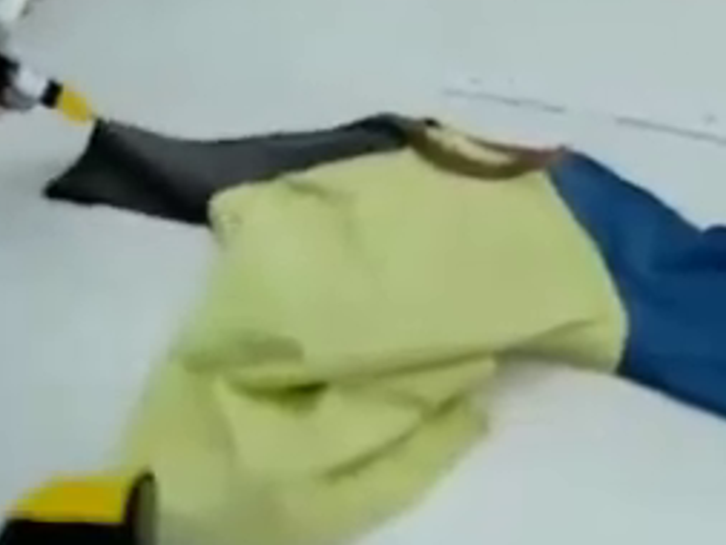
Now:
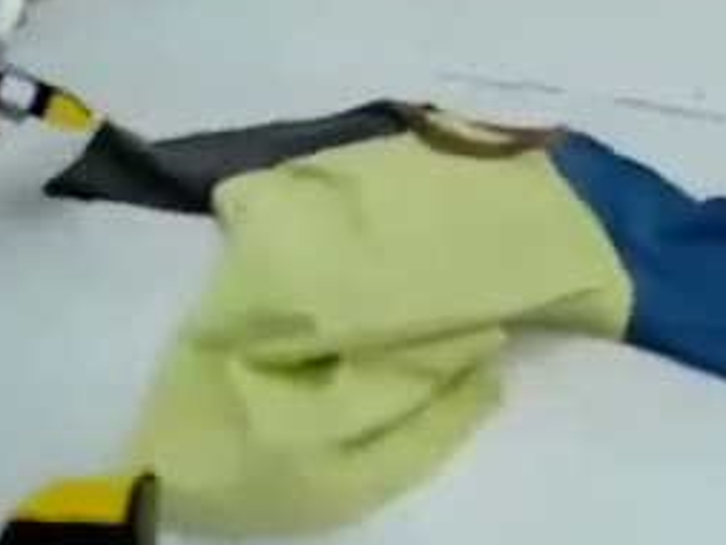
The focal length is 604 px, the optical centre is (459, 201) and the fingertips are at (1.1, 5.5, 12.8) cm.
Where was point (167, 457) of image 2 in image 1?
[162, 464]
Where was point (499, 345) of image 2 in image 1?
[489, 375]
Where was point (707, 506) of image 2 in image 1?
out of view
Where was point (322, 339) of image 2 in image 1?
[310, 366]
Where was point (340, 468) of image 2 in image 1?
[326, 495]
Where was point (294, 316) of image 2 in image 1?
[282, 341]
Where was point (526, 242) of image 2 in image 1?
[523, 267]
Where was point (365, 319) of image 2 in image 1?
[354, 347]
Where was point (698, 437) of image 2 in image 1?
[688, 475]
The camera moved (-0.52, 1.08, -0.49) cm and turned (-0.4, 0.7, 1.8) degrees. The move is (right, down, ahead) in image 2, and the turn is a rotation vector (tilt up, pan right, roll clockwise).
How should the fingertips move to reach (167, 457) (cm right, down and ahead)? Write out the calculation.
Match in image 1: (162, 464)
Lens distortion: too large to triangulate
Depth: about 22.8 cm
Right of the camera: about -12.9 cm
Down from the camera: about 11.4 cm
From the fingertips = (right, down, depth) - fingertips = (-12.9, 11.4, 22.8) - (1.1, 5.5, 12.8) = (-14.0, 5.9, 10.0) cm
Would the fingertips close on that exact spot? no
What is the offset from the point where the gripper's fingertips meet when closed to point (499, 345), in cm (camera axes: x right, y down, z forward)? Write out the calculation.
Match in image 1: (489, 375)
Lens distortion: small
Corrected for the turn = (489, 375) rotated by (0.4, -0.7, -1.8) degrees = (487, 369)
Parallax in y = 369 - 345 = 24 px
Pixels from centre = 369 - 201 = 168 px
Depth = (focal length * move down - pixels from centre * move ahead) / parallax = (604 * 1.08 - 168 * (-0.49)) / 24 = (652.32 - (-82.32)) / 24 = 734.64 / 24 = 30.6 cm
Right of the camera: about 2.1 cm
Down from the camera: about 7.5 cm
From the fingertips = (right, down, depth) - fingertips = (2.1, 7.5, 30.6) - (1.1, 5.5, 12.8) = (1.0, 2.0, 17.8) cm
Would the fingertips close on that exact spot? no
